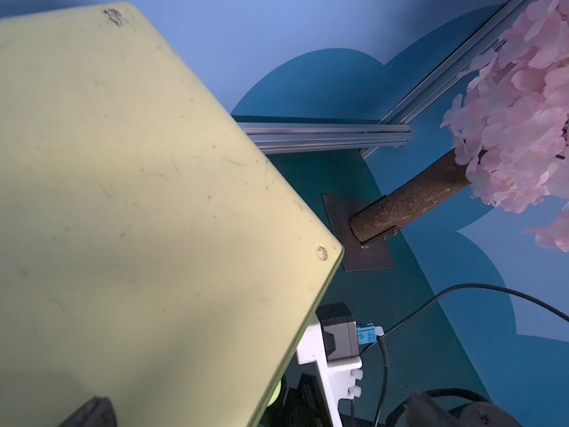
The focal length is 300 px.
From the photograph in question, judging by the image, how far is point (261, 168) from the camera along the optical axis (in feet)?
0.582

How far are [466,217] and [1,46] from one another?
73.7 cm

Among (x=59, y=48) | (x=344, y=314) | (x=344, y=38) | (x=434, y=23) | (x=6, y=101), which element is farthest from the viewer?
(x=434, y=23)

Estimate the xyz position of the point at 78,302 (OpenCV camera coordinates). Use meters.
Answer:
(-0.074, 0.030, 0.100)

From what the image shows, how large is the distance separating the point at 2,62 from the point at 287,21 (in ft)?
0.950

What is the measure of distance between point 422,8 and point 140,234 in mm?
488

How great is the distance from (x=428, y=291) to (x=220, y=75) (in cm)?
55.6

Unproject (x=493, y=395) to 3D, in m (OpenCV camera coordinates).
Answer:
(0.411, 0.338, 0.616)

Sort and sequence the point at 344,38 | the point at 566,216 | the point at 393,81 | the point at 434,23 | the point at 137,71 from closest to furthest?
the point at 137,71 → the point at 566,216 → the point at 344,38 → the point at 434,23 → the point at 393,81

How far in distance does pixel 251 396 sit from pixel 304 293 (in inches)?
2.18

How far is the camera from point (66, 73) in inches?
5.15

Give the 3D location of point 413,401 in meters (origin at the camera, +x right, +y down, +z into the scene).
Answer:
(0.037, 0.051, 0.088)

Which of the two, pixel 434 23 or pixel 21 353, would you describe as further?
pixel 434 23

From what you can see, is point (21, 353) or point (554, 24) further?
point (554, 24)

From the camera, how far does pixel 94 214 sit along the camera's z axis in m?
0.114

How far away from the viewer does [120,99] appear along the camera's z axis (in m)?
0.142

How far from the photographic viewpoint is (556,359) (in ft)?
1.898

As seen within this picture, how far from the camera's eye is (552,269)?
0.577 meters

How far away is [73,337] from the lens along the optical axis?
0.313ft

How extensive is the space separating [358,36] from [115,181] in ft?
1.326

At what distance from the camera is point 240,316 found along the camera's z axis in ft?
0.440

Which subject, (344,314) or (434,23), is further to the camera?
(434,23)

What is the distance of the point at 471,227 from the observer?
2.141ft
